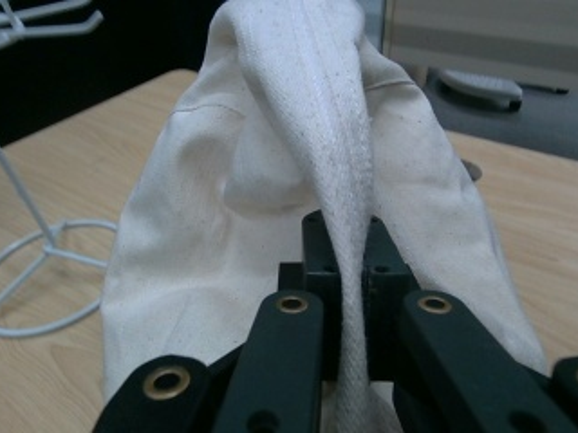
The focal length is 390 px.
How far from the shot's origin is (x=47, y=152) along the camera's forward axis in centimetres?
53.0

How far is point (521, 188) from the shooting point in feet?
1.351

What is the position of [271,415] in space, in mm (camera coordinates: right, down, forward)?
(-2, 25, 49)

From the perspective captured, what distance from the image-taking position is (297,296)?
0.249 ft

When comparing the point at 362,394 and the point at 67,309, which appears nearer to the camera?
the point at 362,394

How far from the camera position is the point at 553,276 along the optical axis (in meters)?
0.320

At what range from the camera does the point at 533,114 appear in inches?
67.40

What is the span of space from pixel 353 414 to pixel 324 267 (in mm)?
31

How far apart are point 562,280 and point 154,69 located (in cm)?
106.9

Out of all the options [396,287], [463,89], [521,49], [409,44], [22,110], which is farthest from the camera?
[463,89]

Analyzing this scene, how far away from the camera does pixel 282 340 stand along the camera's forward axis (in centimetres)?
6.3

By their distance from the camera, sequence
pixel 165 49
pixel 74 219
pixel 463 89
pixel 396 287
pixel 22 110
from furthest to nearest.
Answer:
pixel 463 89 → pixel 165 49 → pixel 22 110 → pixel 74 219 → pixel 396 287

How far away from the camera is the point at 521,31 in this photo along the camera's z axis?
3.824ft

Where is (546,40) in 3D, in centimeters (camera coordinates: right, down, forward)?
(77.2, -52.8, 113.9)

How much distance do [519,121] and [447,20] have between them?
666 millimetres

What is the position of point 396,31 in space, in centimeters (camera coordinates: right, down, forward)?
(39.3, -67.6, 141.5)

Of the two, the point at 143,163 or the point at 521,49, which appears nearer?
the point at 143,163

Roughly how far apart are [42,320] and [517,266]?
40.0 cm

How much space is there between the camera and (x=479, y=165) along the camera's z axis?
0.448 meters

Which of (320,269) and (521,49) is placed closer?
(320,269)

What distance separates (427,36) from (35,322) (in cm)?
143.4

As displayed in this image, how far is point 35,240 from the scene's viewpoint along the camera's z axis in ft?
1.301

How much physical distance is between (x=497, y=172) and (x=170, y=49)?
945mm
